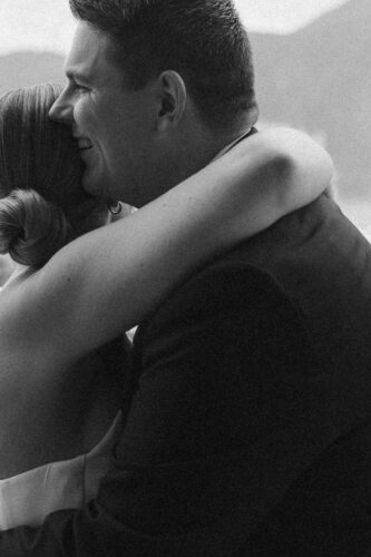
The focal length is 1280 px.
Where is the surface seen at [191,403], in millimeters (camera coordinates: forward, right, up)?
(1360, 6, -133)

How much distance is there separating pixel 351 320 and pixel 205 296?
18cm

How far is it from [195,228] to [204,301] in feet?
0.29

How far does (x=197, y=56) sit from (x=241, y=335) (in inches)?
13.8

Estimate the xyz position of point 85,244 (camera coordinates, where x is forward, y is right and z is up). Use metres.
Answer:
(1.48, -0.12, 0.04)

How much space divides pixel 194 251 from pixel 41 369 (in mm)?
239

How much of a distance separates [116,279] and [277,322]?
0.19m

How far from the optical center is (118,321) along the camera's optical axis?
1.44 metres

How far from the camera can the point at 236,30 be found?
1.53m

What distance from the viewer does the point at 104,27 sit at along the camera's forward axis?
1505 mm

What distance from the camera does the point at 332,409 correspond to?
1436 millimetres

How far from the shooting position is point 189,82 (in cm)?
151

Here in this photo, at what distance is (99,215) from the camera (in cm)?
166

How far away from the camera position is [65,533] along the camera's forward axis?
145 centimetres

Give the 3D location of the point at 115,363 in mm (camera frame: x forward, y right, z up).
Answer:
(1571, -86, -105)

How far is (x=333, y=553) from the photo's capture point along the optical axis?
1.48 metres

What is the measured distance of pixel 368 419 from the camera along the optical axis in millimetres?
1490

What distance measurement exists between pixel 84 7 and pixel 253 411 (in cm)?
52
